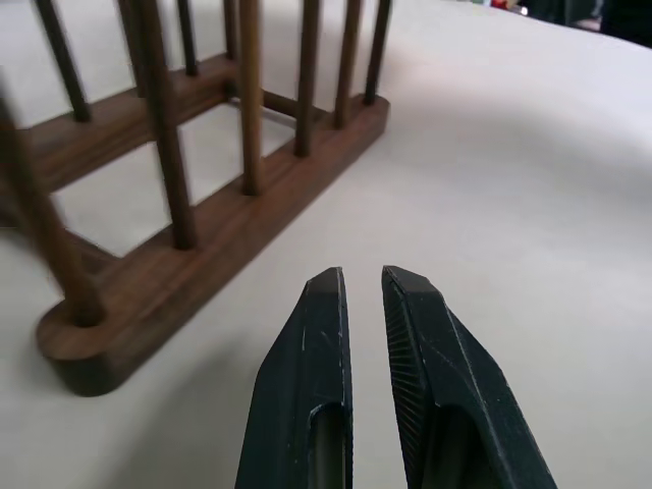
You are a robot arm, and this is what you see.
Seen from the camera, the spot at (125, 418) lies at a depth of 4.3 in.
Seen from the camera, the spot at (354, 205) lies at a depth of 7.4 in.
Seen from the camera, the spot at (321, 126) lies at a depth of 8.0 in.
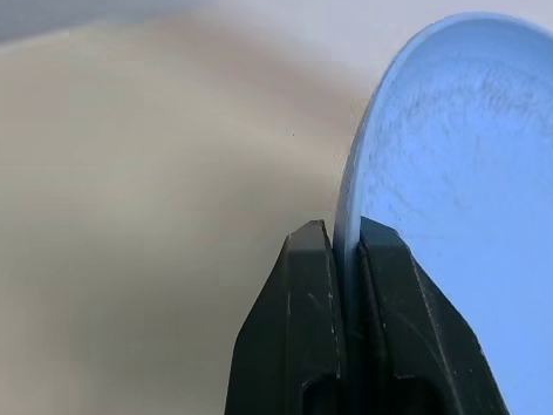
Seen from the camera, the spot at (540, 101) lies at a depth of 6.8 in.
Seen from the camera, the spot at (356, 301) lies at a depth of 3.0 in.
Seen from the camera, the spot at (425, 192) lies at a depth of 5.1 in.
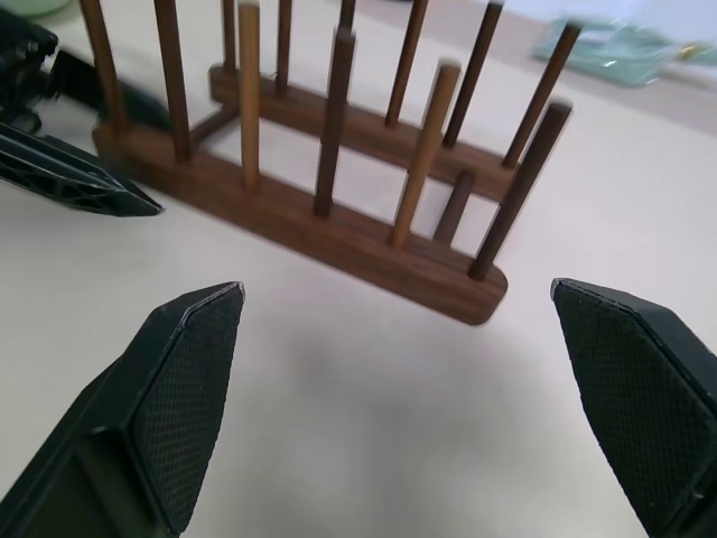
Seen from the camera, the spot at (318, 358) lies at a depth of 6.2 in.
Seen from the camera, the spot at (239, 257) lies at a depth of 7.4 in.
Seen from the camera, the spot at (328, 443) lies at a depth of 5.3 in.
